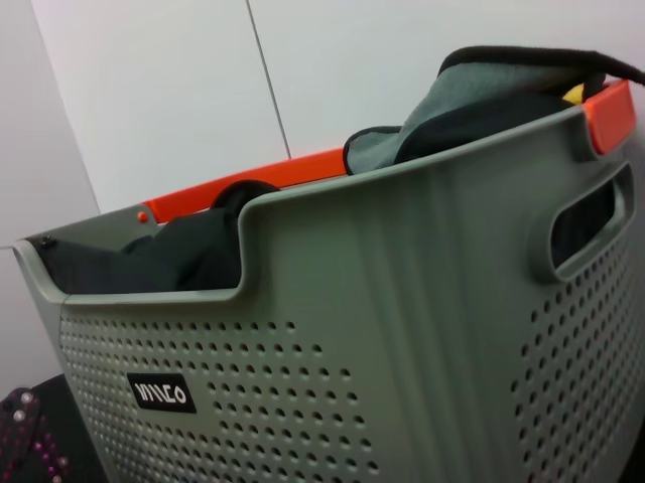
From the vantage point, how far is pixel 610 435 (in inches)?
11.76

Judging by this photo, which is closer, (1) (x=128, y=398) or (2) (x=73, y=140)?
(1) (x=128, y=398)

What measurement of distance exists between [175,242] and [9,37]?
0.54 meters

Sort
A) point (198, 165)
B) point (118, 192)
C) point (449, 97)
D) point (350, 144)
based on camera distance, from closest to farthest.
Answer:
point (449, 97) → point (350, 144) → point (198, 165) → point (118, 192)

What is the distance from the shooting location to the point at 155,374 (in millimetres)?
315

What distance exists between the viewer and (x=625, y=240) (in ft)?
1.05

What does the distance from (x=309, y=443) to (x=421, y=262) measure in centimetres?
10.0

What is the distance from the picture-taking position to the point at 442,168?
0.20 m

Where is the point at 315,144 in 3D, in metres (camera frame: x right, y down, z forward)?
(-0.012, -0.088, 0.540)

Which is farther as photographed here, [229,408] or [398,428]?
[229,408]

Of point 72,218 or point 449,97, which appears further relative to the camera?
point 72,218

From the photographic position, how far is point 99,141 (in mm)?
766

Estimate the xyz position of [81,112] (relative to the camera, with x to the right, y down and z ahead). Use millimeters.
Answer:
(-311, -165, 773)

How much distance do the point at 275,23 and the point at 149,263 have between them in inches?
10.93

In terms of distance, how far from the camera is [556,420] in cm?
25.5

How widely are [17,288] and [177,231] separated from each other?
0.45 meters

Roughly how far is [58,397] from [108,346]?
0.45 m

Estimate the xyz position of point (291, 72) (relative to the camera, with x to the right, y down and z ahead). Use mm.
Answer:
(-33, -149, 535)

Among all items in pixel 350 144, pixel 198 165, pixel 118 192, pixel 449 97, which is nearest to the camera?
pixel 449 97

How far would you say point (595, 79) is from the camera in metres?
0.35

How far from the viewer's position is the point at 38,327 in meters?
0.76

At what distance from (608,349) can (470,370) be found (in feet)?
0.38

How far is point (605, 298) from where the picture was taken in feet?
0.96
